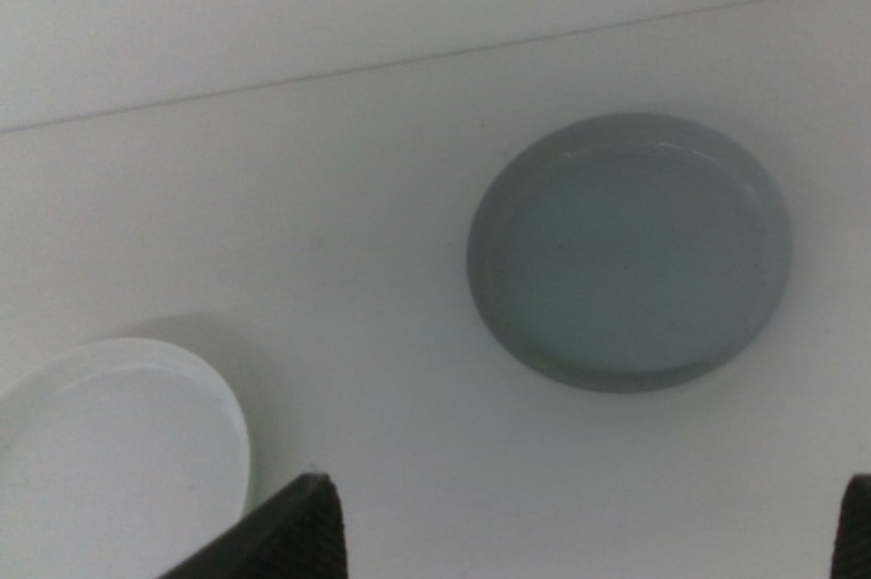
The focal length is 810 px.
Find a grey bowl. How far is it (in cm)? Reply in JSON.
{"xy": [628, 240], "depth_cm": 49.3}
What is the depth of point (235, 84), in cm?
60.4
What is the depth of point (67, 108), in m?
0.610
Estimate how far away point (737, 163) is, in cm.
49.3
